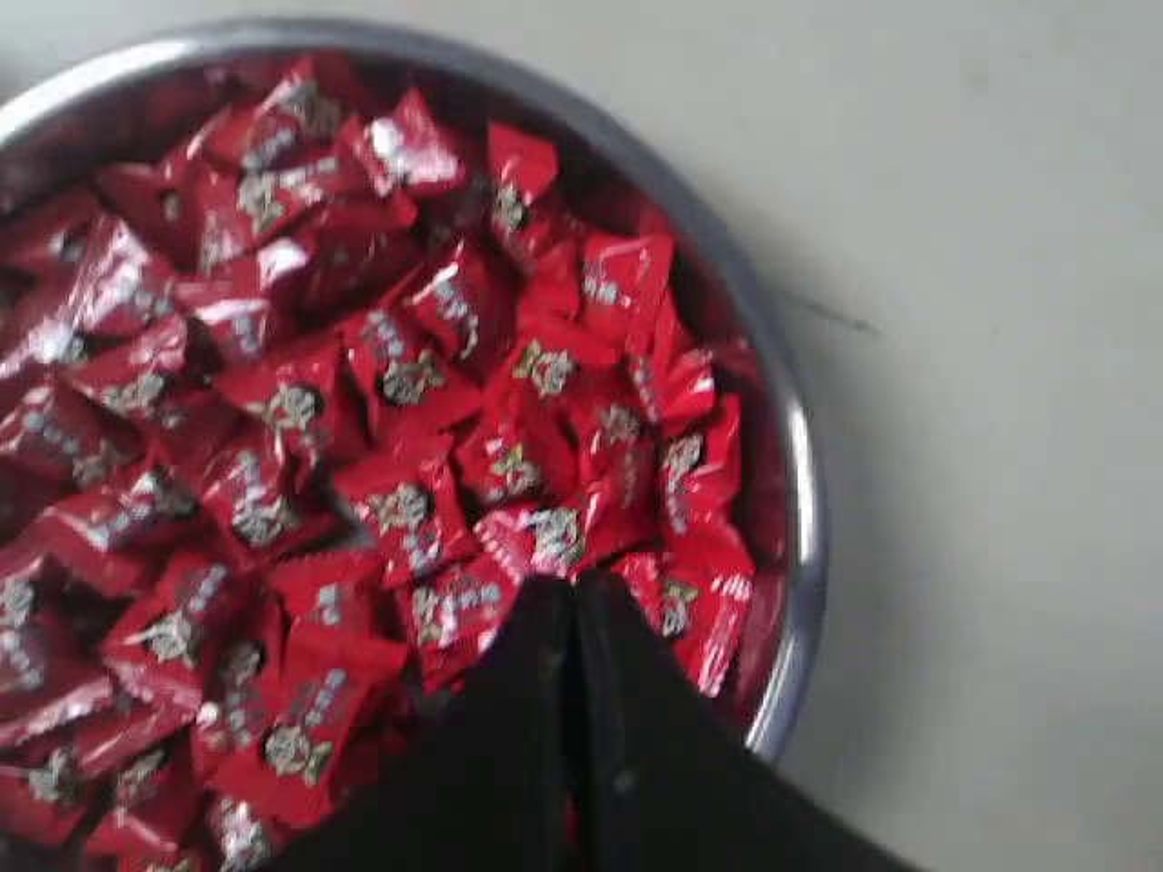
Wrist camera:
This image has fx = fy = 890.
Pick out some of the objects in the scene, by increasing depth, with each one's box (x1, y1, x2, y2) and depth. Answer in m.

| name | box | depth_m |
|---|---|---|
| red wrapped candy | [340, 87, 469, 198] | 0.205 |
| red wrapped candy | [205, 53, 374, 173] | 0.207 |
| red wrapped candy | [454, 392, 576, 505] | 0.208 |
| red wrapped candy | [213, 625, 407, 827] | 0.208 |
| red wrapped candy | [102, 552, 251, 714] | 0.210 |
| red wrapped candy | [582, 233, 674, 354] | 0.210 |
| red wrapped candy | [661, 558, 752, 698] | 0.211 |
| red wrapped candy | [398, 554, 520, 690] | 0.213 |
| red wrapped candy | [85, 741, 200, 861] | 0.213 |
| red wrapped candy | [0, 739, 94, 847] | 0.213 |
| red wrapped candy | [191, 596, 283, 781] | 0.214 |
| red wrapped candy | [65, 314, 189, 423] | 0.214 |
| red wrapped candy | [0, 378, 138, 489] | 0.216 |
| red wrapped candy | [334, 436, 476, 587] | 0.216 |
| red wrapped candy | [403, 238, 514, 376] | 0.217 |
| red wrapped candy | [71, 214, 176, 338] | 0.218 |
| red wrapped candy | [0, 187, 100, 280] | 0.218 |
| red wrapped candy | [267, 550, 383, 636] | 0.219 |
| red wrapped candy | [200, 425, 336, 569] | 0.219 |
| red wrapped candy | [340, 289, 480, 447] | 0.220 |

